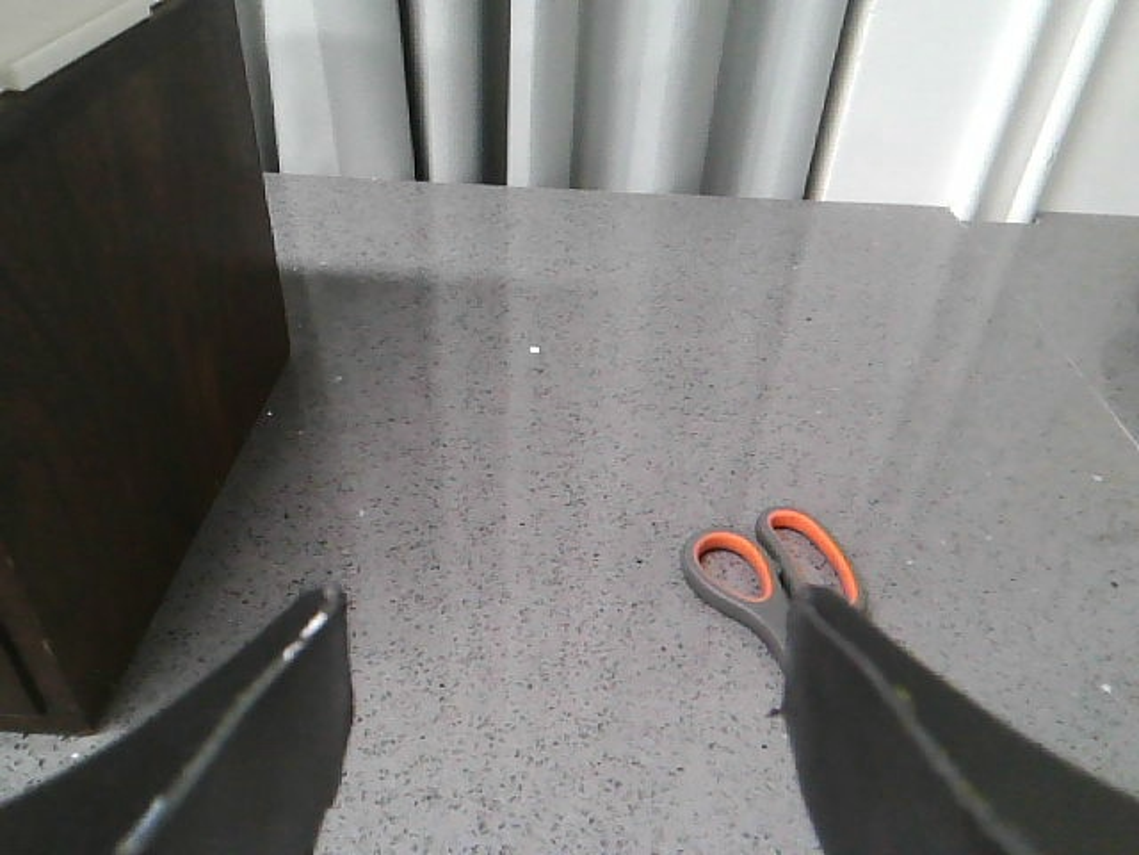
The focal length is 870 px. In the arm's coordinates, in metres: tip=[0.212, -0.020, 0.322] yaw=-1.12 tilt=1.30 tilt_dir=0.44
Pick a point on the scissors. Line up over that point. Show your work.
Scissors: pixel (767, 567)
Going straight down, the gripper lands: below the image
Offset right in the image ≈ 0.090 m
Offset up in the image ≈ 0.200 m
Image right, in the arm's axes = (cos(yaw), sin(yaw)) = (cos(-1.12), sin(-1.12)) = (0.436, -0.900)
Image up, in the arm's axes = (-sin(yaw), cos(yaw)) = (0.900, 0.436)
Move = offset right × image right + offset up × image up = 0.090 × (0.436, -0.900) + 0.200 × (0.900, 0.436) = (0.219, 0.006) m
New position = tip + move = (0.212, -0.020) + (0.219, 0.006) = (0.431, -0.014) m
Distance to move = √(0.219² + 0.006²) = 0.219 m
Lined up before the move (within 0.02 m)? 0.219 ≥ 0.02, so no
